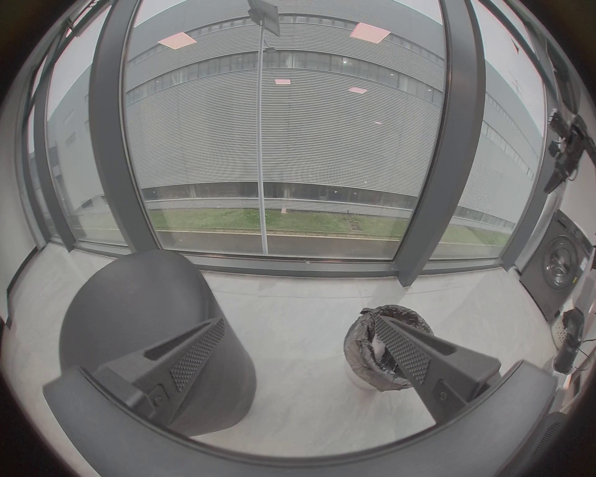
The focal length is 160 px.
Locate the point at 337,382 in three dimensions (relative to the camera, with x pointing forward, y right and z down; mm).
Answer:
(420, 131, 473)

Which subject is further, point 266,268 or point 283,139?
point 266,268

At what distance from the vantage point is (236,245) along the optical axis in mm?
798

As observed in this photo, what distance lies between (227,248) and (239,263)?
11.0cm

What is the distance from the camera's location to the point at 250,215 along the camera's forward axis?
0.706 m

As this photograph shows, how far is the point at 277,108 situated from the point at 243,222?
0.491 m

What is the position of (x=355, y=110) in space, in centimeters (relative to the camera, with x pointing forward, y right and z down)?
(45.9, 20.6, -46.2)

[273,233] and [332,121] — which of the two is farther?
[273,233]

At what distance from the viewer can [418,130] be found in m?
0.471

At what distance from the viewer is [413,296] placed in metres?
0.720

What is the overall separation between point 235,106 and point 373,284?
995 millimetres

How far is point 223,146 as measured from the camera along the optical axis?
1.730 feet

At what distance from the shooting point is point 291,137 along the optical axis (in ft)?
1.711

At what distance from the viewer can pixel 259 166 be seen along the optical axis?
1.907 ft

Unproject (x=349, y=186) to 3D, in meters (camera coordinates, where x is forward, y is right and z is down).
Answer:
(0.633, 0.215, -0.222)

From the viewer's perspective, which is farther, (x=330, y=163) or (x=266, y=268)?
(x=266, y=268)

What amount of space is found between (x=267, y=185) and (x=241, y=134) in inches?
8.66

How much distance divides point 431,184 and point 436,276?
631 mm

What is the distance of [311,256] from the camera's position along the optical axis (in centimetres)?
83.2

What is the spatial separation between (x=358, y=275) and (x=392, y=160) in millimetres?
569

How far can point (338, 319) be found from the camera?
616 millimetres
